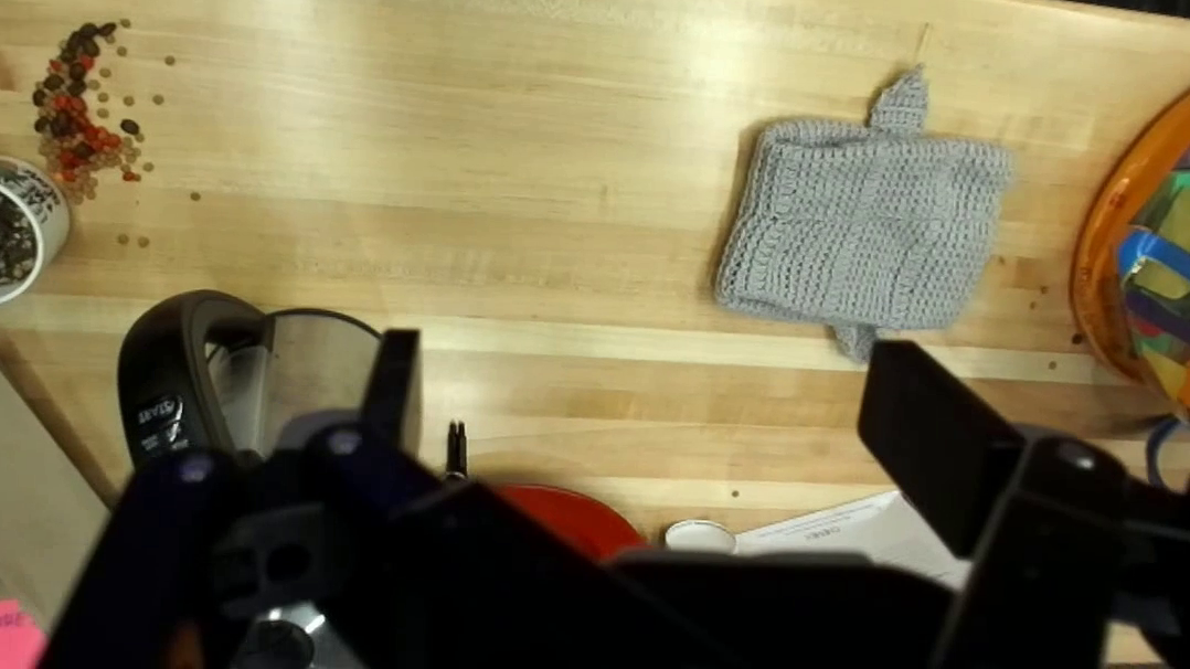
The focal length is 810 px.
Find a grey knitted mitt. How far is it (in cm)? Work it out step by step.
Location: (875, 222)
Edges: (822, 322), (923, 74)
Size in pixels = sqrt((923 - 822)**2 + (322 - 74)**2) = 268 px
Physical size ~ 18.6 cm
Distance = focal length * physical size / size in pixels = 810 * 18.6 / 268 = 56.2 cm
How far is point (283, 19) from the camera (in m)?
0.490
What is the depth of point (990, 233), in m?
0.596
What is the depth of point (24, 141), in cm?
49.7
